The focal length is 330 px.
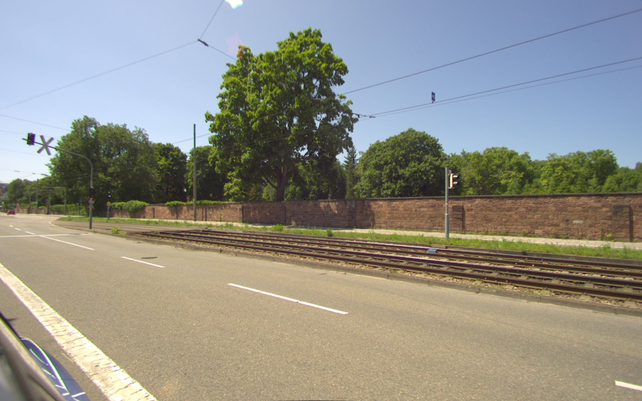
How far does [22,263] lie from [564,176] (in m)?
78.6

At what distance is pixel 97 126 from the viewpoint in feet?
209

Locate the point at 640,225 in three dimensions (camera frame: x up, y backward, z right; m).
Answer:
(-1.08, -14.06, 13.68)

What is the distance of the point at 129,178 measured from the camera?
195ft

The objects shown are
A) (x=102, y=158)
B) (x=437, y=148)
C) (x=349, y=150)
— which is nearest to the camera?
(x=349, y=150)

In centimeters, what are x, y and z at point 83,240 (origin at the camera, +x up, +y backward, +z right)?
(-228, -1888, -1316)

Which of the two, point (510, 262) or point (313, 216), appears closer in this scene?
point (510, 262)

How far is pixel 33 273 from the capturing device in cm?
824

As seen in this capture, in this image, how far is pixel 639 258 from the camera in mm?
9980

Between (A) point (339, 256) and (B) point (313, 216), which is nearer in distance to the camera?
(A) point (339, 256)

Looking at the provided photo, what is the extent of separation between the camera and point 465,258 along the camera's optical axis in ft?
40.0

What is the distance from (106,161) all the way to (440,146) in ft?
211

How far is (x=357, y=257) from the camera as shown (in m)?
11.7

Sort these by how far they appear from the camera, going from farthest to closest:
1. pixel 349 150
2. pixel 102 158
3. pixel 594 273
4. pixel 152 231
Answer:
pixel 102 158
pixel 349 150
pixel 152 231
pixel 594 273

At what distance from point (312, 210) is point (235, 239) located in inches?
334

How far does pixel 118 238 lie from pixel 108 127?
5514 centimetres

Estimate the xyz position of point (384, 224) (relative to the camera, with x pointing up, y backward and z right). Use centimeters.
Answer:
(-160, -2212, 456)

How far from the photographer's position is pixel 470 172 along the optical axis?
77021 millimetres

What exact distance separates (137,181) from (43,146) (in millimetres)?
42199

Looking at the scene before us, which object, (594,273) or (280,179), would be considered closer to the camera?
(594,273)

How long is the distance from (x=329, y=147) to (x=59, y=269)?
2246 cm

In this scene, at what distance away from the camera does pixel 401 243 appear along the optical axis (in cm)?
1507

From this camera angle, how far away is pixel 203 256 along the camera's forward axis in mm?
12164
